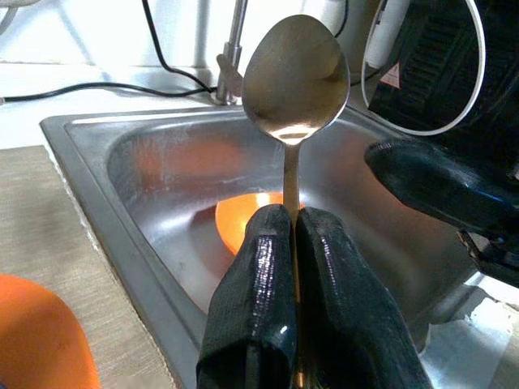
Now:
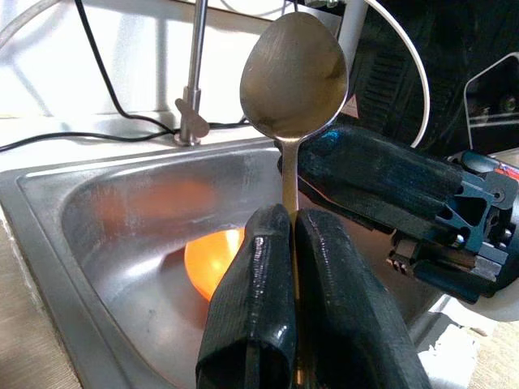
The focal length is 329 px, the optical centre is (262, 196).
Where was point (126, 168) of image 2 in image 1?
[165, 123]
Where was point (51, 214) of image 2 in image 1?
[98, 161]
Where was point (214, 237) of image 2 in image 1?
[243, 199]
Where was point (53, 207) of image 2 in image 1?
[99, 155]
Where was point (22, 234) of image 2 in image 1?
[73, 177]
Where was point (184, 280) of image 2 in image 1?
[214, 237]
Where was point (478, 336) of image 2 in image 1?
[513, 312]
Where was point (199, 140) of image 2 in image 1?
[236, 100]
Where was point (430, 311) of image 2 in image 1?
[465, 284]
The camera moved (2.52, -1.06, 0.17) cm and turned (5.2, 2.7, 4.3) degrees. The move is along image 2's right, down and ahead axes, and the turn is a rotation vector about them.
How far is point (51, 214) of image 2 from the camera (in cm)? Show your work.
In image 1: (98, 161)
Lens distortion: small
Corrected for the turn = (98, 161) rotated by (-5.2, -2.7, -4.3) degrees = (78, 204)
Disparity in x = 78 - 51 = 27 px
Pixels from centre = 78 - 262 = -184 px
Depth = (focal length * move right - pixels from centre * move ahead) / disparity = (329 * 2.52 - (-184) * 0.17) / 27 = (829.08 - (-31.28)) / 27 = 860.36 / 27 = 31.9 cm
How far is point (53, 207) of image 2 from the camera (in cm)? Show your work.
In image 1: (99, 155)
Lens distortion: small
Corrected for the turn = (99, 155) rotated by (-5.2, -2.7, -4.3) degrees = (79, 198)
Disparity in x = 79 - 53 = 26 px
Pixels from centre = 79 - 262 = -183 px
Depth = (focal length * move right - pixels from centre * move ahead) / disparity = (329 * 2.52 - (-183) * 0.17) / 26 = (829.08 - (-31.11)) / 26 = 860.19 / 26 = 33.1 cm
